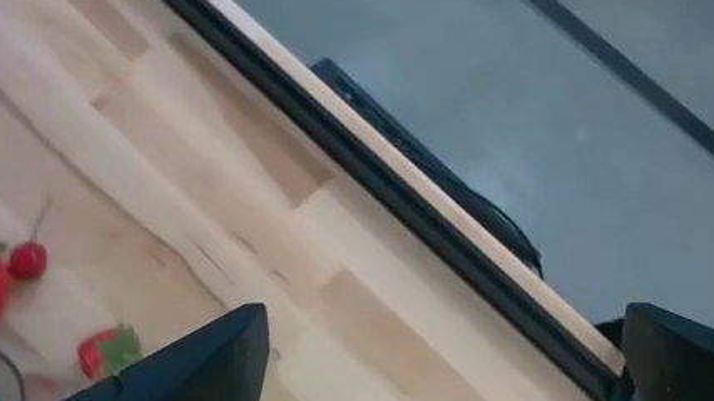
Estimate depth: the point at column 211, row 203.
about 399 millimeters
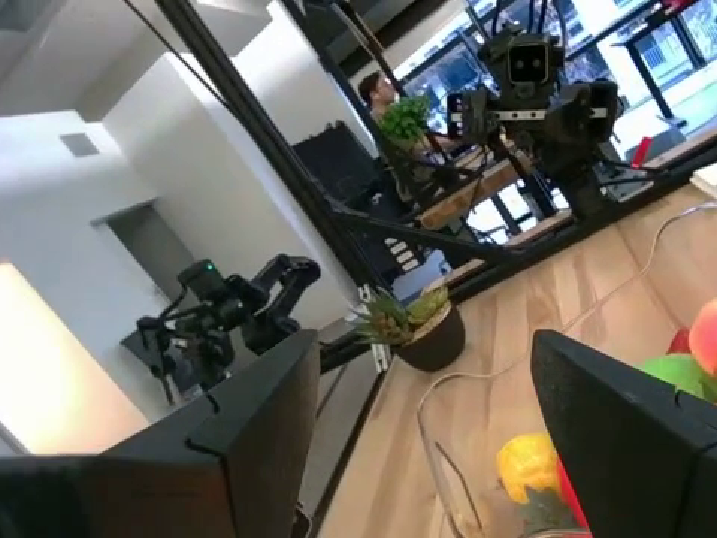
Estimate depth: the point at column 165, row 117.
about 3913 millimeters
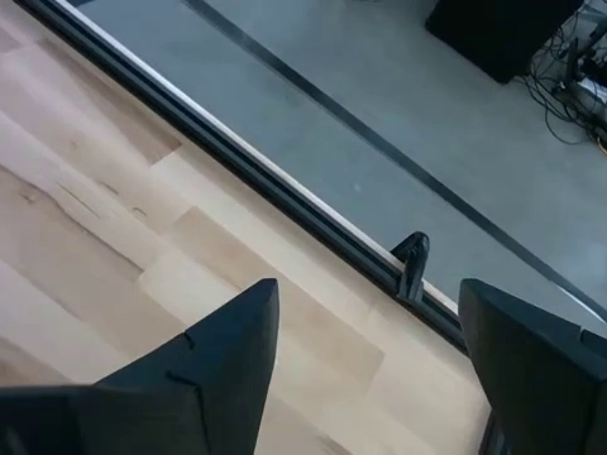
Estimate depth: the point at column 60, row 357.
about 301 millimeters
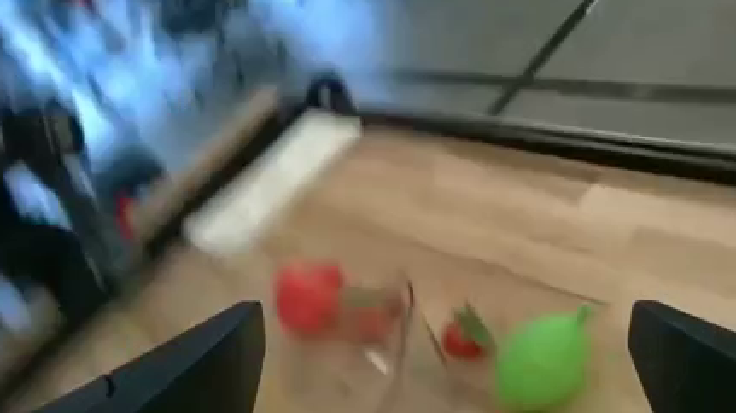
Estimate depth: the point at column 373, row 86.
about 2733 millimeters
